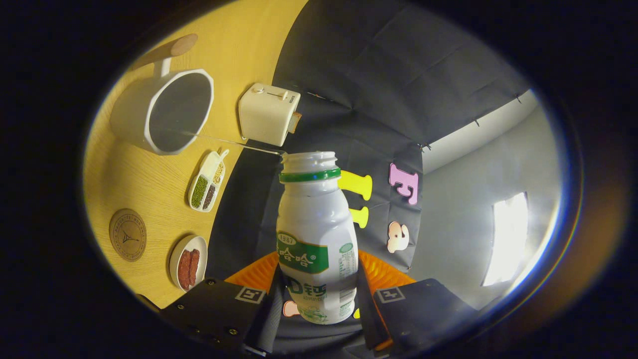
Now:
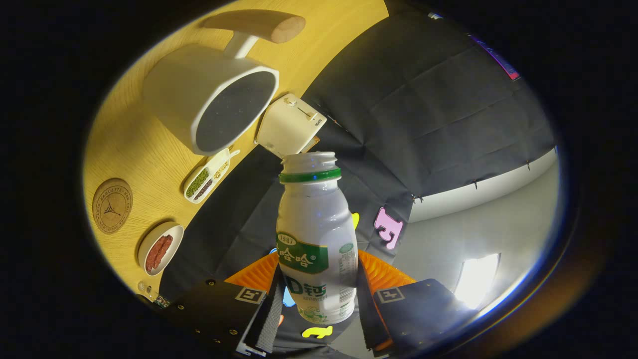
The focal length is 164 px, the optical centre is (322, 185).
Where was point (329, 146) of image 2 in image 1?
[319, 120]
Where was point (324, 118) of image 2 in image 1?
[297, 94]
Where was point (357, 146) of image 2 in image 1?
[347, 112]
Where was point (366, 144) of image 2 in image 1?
[354, 108]
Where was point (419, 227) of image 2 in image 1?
[439, 174]
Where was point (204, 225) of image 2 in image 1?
[226, 229]
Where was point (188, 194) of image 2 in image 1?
[195, 205]
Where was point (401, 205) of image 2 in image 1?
[411, 156]
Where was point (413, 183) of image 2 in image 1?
[415, 132]
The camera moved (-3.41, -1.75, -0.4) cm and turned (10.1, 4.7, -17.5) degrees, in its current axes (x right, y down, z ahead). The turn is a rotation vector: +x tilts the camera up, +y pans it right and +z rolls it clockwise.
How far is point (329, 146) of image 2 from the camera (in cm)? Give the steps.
Match in image 1: (319, 120)
Lens distortion: too large to triangulate
Depth by eye ≈ 112.9 cm
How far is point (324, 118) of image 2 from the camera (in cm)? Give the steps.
Match in image 1: (297, 94)
Lens distortion: too large to triangulate
Depth by eye ≈ 52.4 cm
